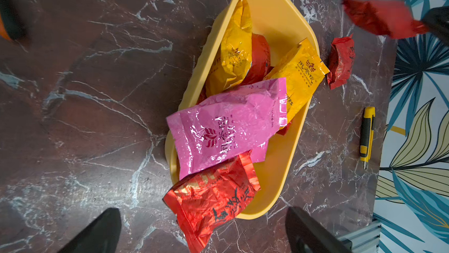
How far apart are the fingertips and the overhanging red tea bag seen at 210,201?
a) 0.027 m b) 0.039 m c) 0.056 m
c)
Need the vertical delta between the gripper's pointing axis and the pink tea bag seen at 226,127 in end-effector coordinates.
0.012 m up
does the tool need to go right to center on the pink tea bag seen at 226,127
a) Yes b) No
a)
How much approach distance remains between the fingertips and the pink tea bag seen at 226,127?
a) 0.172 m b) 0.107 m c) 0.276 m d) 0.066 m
d)
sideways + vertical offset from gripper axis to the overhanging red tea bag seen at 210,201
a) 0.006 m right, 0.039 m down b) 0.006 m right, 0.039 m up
a)
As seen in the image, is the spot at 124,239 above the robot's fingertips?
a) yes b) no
b)
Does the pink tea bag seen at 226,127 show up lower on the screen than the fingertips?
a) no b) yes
a)
